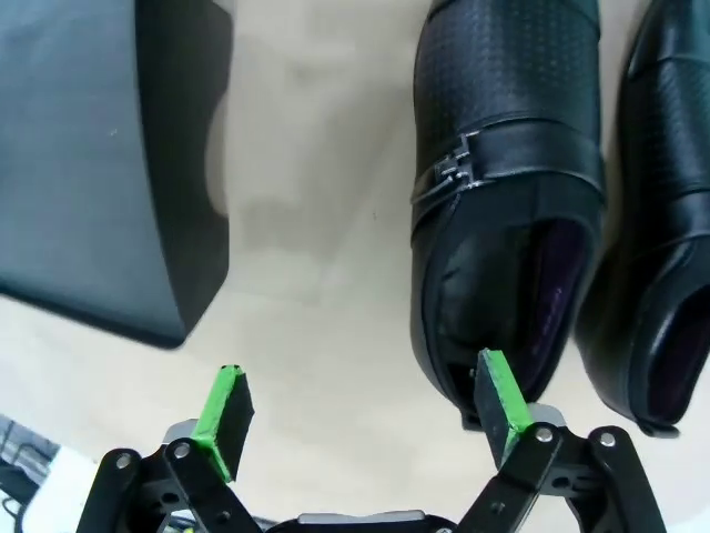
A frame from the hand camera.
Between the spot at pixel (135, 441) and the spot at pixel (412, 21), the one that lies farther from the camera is the spot at pixel (135, 441).
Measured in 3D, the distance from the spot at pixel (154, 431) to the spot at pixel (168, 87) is 336 mm.
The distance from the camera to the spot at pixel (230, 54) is 198 mm.
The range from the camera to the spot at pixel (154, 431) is 350 mm.
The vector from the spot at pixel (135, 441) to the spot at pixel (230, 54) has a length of 385 mm.
